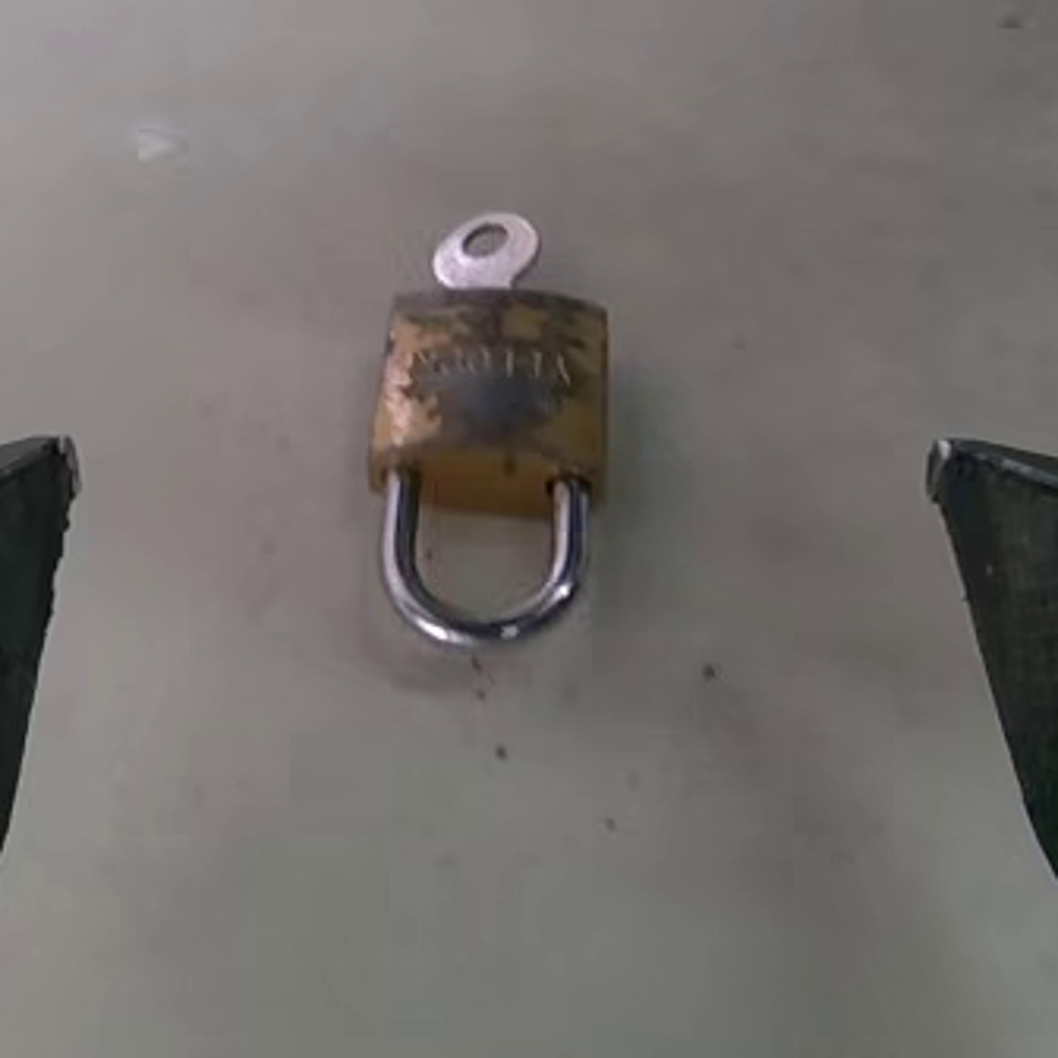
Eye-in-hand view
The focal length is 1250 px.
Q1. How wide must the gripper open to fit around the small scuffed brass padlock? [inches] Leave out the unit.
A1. 0.9

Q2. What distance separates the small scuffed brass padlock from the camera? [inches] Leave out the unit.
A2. 4.9

